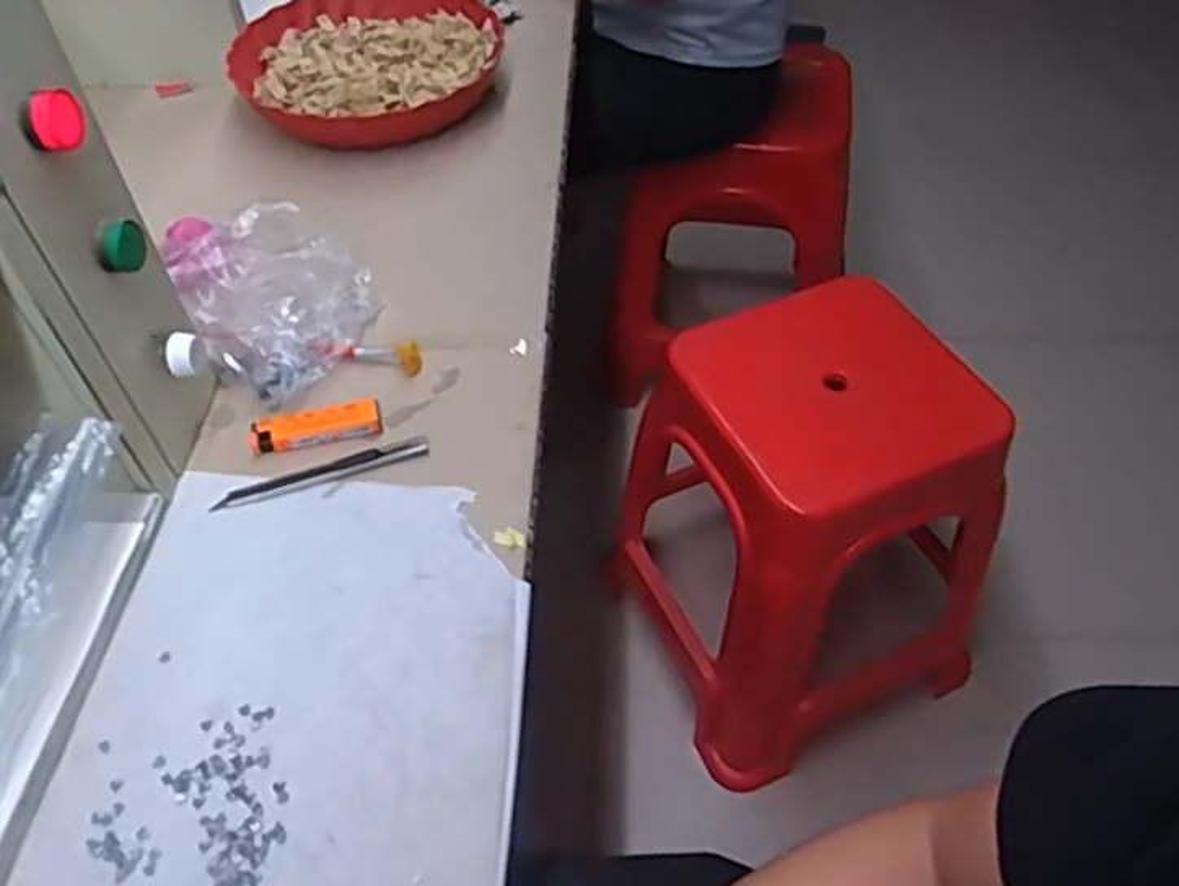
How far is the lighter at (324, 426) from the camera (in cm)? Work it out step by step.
Edges: (249, 440), (381, 414)
Actual size parallel to the image plane ≈ 8.6 cm
Size in the image = sqrt((381 - 249)^2 + (440 - 414)^2) = 135 px
Focal length ≈ 930 px
Distance from the camera = focal length * actual size / size in the image = 930 * 8.6 / 135 = 59.2 cm
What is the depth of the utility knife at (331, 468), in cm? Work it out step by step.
Edges: (215, 503), (428, 444)
Actual size parallel to the image plane ≈ 13.8 cm
Size in the image = sqrt((428 - 215)^2 + (503 - 444)^2) = 221 px
Distance from the camera = focal length * actual size / size in the image = 930 * 13.8 / 221 = 58.1 cm
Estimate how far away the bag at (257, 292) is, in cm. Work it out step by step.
Edges: (172, 222), (326, 374)
Actual size parallel to the image plane ≈ 14.5 cm
Size in the image = sqrt((326 - 172)^2 + (374 - 222)^2) = 216 px
Distance from the camera = focal length * actual size / size in the image = 930 * 14.5 / 216 = 62.4 cm
